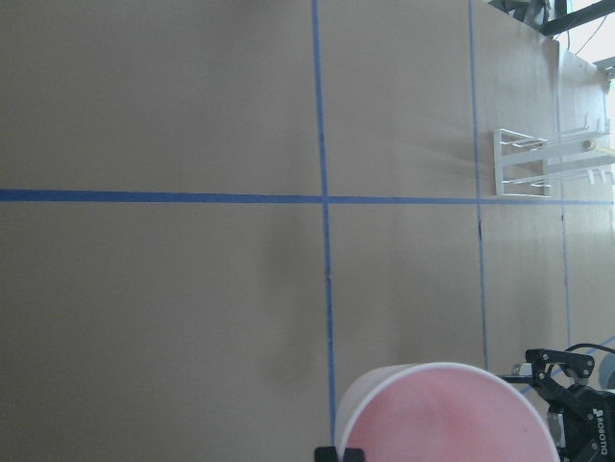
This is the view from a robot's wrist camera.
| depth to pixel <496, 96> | 35.8 inches |
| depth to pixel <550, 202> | 41.7 inches |
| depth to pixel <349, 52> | 25.2 inches |
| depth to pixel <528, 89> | 39.7 inches |
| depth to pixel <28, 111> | 15.1 inches |
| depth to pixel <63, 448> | 15.3 inches |
